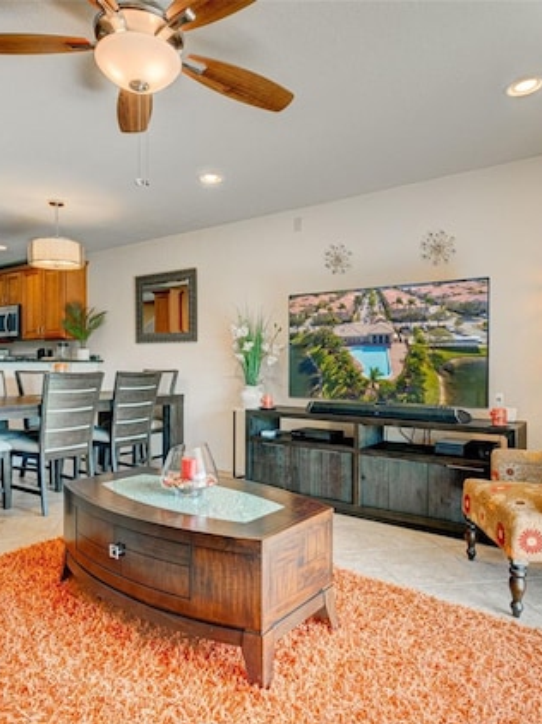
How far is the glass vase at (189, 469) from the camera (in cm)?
220.5
